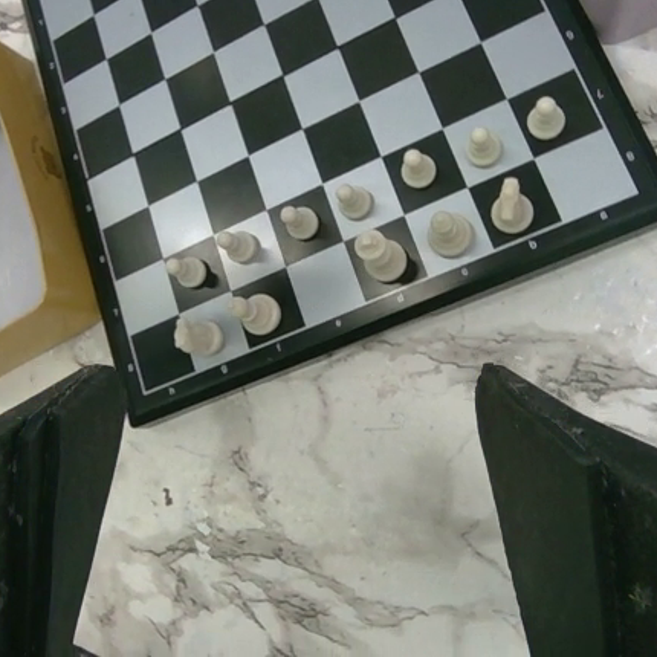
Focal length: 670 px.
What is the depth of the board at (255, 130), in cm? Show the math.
Real size: about 27.8 cm
Endpoints: (75, 201), (577, 4)
Size in pixels = sqrt((577 - 75)^2 + (201 - 4)^2) = 539 px
Distance from the camera = focal length * real size / size in pixels = 670 * 27.8 / 539 = 34.6 cm
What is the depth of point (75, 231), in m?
0.374
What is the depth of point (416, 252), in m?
0.308
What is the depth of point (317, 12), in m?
0.341
